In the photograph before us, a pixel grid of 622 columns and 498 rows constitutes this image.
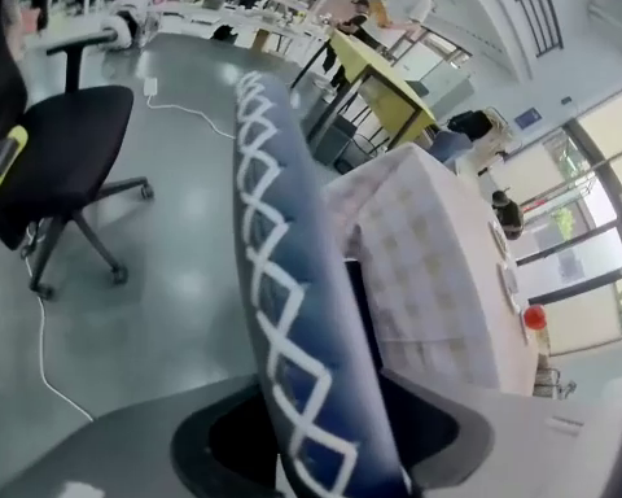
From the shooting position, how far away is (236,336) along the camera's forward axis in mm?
728

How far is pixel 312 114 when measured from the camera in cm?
177.1

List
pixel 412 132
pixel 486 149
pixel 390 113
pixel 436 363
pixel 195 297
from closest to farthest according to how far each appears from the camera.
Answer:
pixel 436 363, pixel 195 297, pixel 412 132, pixel 390 113, pixel 486 149

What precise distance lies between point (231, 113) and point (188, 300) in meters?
1.334

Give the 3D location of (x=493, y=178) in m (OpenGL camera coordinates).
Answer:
(3.049, 1.337, -2.486)

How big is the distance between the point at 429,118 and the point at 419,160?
1.232m

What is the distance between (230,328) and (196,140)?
1085 mm

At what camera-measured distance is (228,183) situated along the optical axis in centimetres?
103.1

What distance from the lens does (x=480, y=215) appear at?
0.460 metres

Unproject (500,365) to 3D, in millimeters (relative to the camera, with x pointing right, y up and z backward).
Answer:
(313, -186, -200)

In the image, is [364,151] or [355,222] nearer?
[355,222]

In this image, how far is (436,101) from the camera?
121.46 inches

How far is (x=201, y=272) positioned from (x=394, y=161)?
0.801m

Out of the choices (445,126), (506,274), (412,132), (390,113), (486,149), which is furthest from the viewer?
(445,126)

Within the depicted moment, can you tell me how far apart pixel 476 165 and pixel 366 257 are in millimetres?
3724

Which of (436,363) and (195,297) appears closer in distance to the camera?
(436,363)

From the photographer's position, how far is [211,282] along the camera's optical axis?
30.87 inches

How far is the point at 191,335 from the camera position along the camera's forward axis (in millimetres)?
658

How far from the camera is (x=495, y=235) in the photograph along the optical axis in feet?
1.558

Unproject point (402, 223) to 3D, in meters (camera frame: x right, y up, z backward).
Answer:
(0.183, 0.055, -0.371)

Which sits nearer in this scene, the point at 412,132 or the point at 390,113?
the point at 412,132

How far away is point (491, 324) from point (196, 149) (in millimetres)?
1438

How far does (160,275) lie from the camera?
698 millimetres
